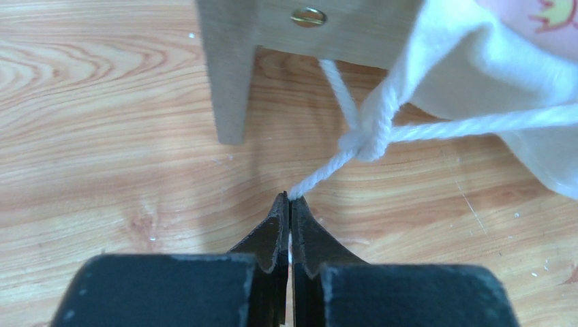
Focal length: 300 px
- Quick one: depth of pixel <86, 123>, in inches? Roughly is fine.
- ~6 inches
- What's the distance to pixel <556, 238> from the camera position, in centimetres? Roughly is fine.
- ~20 centimetres
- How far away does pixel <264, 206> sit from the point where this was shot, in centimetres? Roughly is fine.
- ~17 centimetres
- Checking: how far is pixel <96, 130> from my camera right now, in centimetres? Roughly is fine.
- ~16 centimetres
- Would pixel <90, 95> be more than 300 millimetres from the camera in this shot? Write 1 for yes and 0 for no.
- 0
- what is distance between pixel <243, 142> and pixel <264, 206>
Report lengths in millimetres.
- ~38 millimetres
